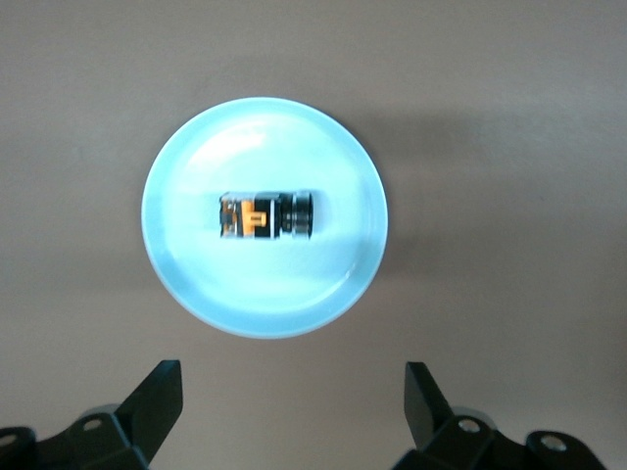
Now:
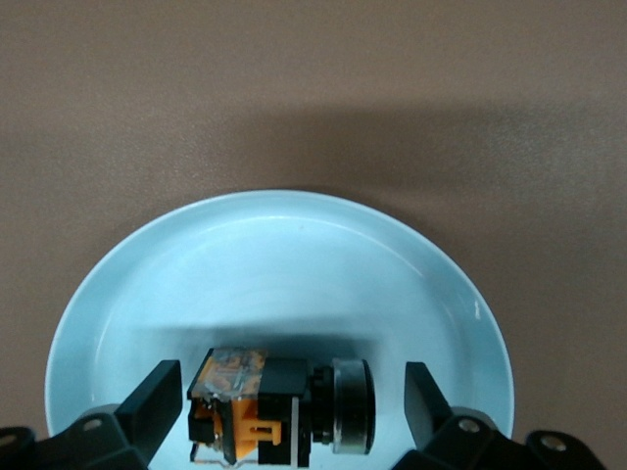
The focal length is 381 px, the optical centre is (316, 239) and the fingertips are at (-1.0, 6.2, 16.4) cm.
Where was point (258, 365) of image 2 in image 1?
[254, 192]
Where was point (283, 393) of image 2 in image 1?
[267, 199]
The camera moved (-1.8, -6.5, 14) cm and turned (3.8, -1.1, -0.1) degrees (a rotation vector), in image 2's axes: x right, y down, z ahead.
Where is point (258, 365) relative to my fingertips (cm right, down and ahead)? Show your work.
Match in image 1: (254, 192)
Lens distortion: small
With the camera's turn undone = (254, 192) rotated by (-3.8, 1.1, 0.1) degrees = (262, 217)
Parallax in y = 217 - 365 = -148 px
Pixels from centre = 217 - 239 = -22 px
Depth = (focal length * move down - pixels from centre * move ahead) / parallax = (381 * (-6.5) - (-22) * 14) / (-148) = (-2476.5 - (-308)) / (-148) = -2168.5 / (-148) = 14.7 cm
Right of the camera = (x - centre x) * depth / focal length = (258 - 316) * 14.7 / 381 = -2.2 cm
Down from the camera = (y - centre y) * depth / focal length = (365 - 239) * 14.7 / 381 = 4.9 cm
Offset = (right, down, depth) - fingertips = (-2.2, 4.9, 14.7) - (-1.0, 6.2, 16.4) = (-1.2, -1.3, -1.7) cm
Is that point where the fingertips would close? maybe
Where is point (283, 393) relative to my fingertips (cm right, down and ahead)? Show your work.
Match in image 1: (267, 199)
Lens distortion: small
With the camera's turn undone = (267, 199) rotated by (-3.8, 1.1, 0.1) degrees = (275, 224)
Parallax in y = 224 - 393 = -169 px
Pixels from centre = 224 - 239 = -15 px
Depth = (focal length * move down - pixels from centre * move ahead) / parallax = (381 * (-6.5) - (-15) * 14) / (-169) = (-2476.5 - (-210)) / (-169) = -2266.5 / (-169) = 13.4 cm
Right of the camera = (x - centre x) * depth / focal length = (283 - 316) * 13.4 / 381 = -1.2 cm
Down from the camera = (y - centre y) * depth / focal length = (393 - 239) * 13.4 / 381 = 5.4 cm
Offset = (right, down, depth) - fingertips = (-1.2, 5.4, 13.4) - (-1.0, 6.2, 16.4) = (-0.2, -0.8, -3.0) cm
Is that point where the fingertips would close? maybe
